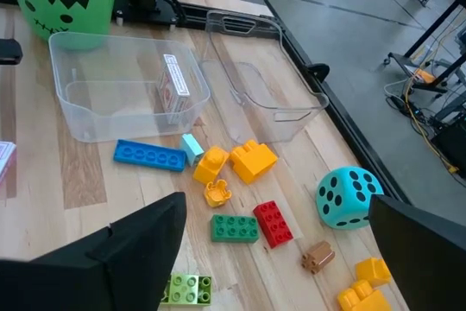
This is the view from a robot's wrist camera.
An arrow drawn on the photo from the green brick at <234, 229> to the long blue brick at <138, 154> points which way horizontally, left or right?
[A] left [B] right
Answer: [A] left
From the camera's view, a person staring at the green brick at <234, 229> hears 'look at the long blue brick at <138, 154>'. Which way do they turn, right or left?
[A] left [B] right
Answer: [A] left
